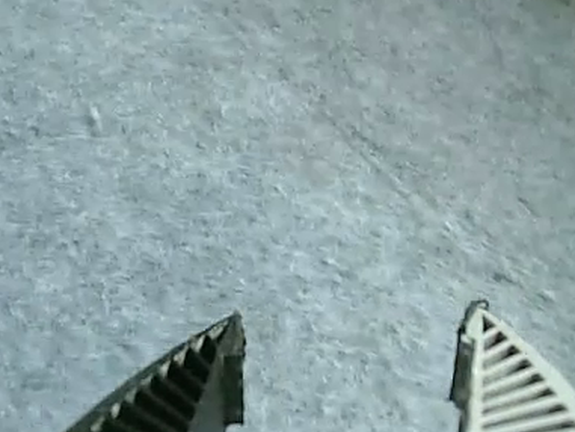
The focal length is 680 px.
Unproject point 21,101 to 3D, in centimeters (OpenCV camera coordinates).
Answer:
(-8.7, -3.7, 22.3)

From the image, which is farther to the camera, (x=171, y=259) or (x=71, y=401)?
(x=171, y=259)

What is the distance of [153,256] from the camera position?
20.6 cm

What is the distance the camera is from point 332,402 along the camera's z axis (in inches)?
7.66

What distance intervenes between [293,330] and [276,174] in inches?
2.20

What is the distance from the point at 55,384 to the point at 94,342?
0.015 metres

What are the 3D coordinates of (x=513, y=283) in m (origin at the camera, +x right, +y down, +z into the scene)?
(0.076, 0.023, 0.230)

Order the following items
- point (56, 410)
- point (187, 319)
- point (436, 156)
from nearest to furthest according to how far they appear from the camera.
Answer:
point (56, 410) < point (187, 319) < point (436, 156)

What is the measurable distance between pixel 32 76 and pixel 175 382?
0.504 feet

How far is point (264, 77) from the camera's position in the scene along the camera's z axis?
0.252 meters

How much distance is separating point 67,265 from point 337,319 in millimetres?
82

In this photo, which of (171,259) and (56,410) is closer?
(56,410)

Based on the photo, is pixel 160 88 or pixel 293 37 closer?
pixel 160 88

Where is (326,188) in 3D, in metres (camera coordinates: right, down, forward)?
(0.013, -0.010, 0.233)

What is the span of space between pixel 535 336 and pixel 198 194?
118mm

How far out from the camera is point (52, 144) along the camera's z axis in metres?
0.218

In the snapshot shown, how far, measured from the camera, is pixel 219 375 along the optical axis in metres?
0.118

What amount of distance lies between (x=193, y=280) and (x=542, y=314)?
11.6cm

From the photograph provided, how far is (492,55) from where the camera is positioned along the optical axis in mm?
286

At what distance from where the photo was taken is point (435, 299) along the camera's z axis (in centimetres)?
22.0

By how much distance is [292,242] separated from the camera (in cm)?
21.9

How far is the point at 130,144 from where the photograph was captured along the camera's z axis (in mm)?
224

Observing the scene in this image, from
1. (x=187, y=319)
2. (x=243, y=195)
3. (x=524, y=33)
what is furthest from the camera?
(x=524, y=33)
